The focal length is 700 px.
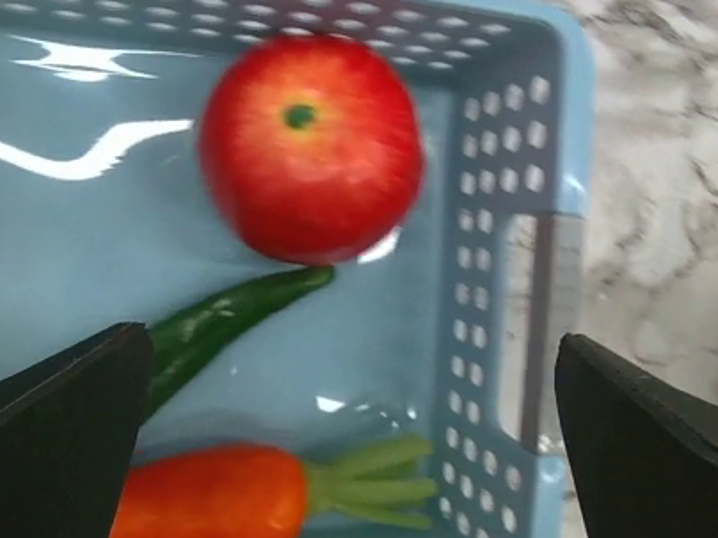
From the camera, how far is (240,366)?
27.7 centimetres

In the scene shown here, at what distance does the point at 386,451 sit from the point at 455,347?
4.9 centimetres

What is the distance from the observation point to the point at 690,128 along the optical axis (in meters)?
0.330

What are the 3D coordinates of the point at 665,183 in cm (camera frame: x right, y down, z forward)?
(14.7, -4.1, 32.8)

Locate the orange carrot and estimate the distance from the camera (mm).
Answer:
(203,503), 243 mm

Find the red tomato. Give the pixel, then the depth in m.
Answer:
(311, 150), 0.204 m

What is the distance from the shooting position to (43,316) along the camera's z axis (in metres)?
0.257

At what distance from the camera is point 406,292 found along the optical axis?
293 mm

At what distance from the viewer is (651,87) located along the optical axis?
1.057ft

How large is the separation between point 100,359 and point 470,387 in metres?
0.170

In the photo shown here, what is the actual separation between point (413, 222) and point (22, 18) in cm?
16.2

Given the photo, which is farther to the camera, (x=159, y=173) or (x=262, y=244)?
(x=159, y=173)

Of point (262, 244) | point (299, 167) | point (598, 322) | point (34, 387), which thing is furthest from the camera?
point (598, 322)

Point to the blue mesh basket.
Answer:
(550, 256)

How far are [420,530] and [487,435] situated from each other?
0.199ft

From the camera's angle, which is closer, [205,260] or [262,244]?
[262,244]

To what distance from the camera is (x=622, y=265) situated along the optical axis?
1.065ft

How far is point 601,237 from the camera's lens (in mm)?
321

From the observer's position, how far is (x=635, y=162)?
323 millimetres

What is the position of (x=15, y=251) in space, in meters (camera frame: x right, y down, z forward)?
(-0.124, -0.006, 0.253)
